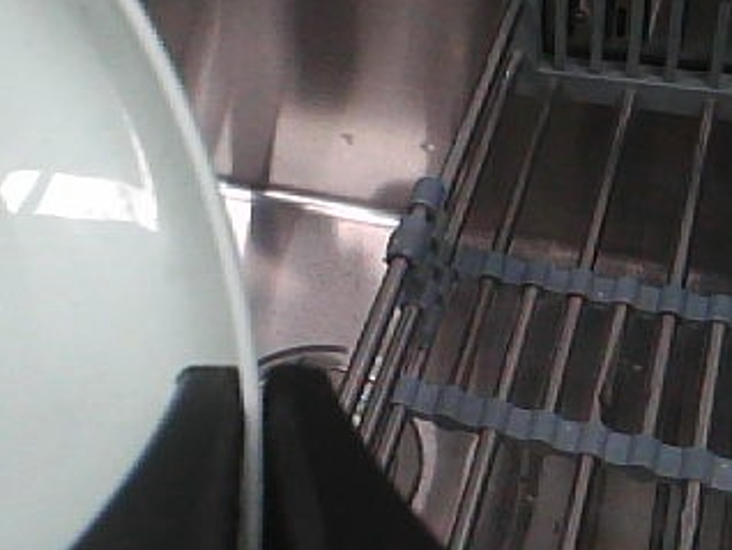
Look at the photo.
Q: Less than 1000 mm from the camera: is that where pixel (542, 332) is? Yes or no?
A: yes
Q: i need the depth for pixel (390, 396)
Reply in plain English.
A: 408 mm, roughly.
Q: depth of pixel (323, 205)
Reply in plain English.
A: About 682 mm.
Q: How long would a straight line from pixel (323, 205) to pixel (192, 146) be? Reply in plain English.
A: approx 552 mm
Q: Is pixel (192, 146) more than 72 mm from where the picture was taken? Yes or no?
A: yes
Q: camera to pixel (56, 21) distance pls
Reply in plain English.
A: I'd estimate 147 mm.
